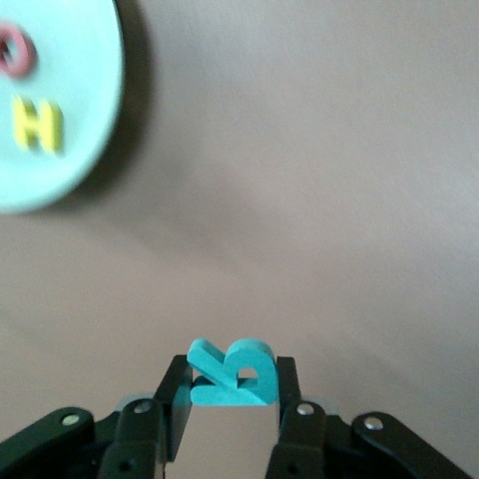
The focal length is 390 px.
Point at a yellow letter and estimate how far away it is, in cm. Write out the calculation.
Pixel: (45, 125)
Edge pixels: (14, 124), (62, 124)
Size in the image = 62 − 14 = 48 px
Physical size ≈ 3.3 cm
Depth = focal length × physical size ÷ size in the image = 390 × 3.3 ÷ 48 = 26.8 cm
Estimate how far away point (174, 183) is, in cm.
26.3
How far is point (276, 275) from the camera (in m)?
0.267
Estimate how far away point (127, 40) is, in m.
0.246
